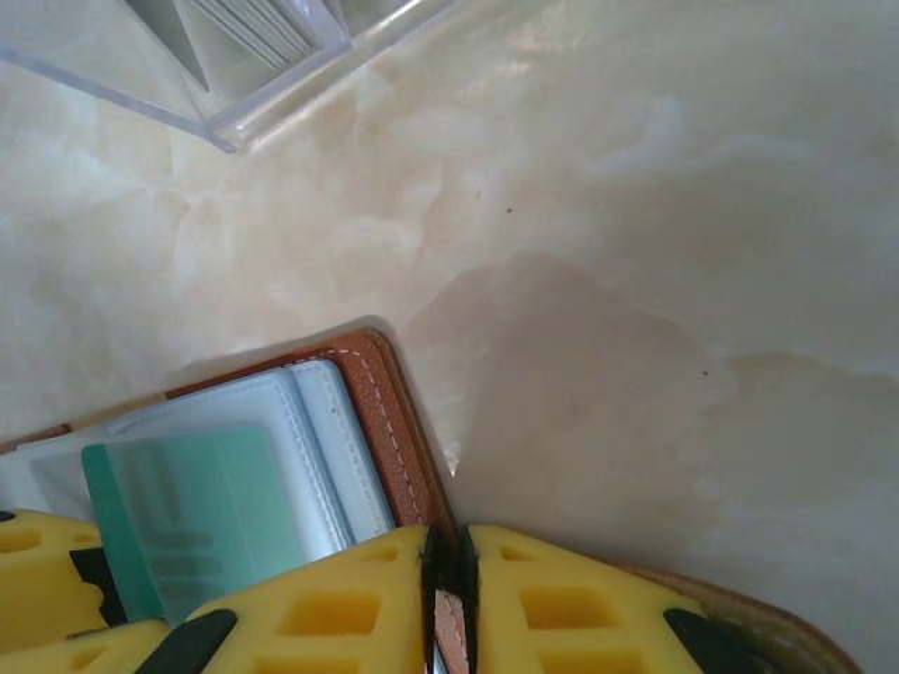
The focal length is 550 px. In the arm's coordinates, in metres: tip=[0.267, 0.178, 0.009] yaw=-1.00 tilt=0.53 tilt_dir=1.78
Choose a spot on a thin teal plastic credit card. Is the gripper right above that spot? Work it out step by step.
Thin teal plastic credit card: at (191, 506)
Spot straight below the gripper: (453, 551)
Offset right in the image ≈ -0.055 m
Offset up in the image ≈ -0.002 m
Image right, in the arm's axes = (cos(yaw), sin(yaw)) = (cos(-1.00), sin(-1.00)) = (0.540, -0.841)
Image up, in the arm's axes = (-sin(yaw), cos(yaw)) = (0.841, 0.540)
Move = offset right × image right + offset up × image up = -0.055 × (0.540, -0.841) + (-0.002) × (0.841, 0.540) = (-0.031, 0.045) m
Goal = tip + move = (0.267, 0.178) + (-0.031, 0.045) = (0.236, 0.223) m
Length of the move = √((-0.031)² + 0.045²) = 0.055 m
Lined up (within 0.02 m)? 0.055 ≥ 0.02, so no
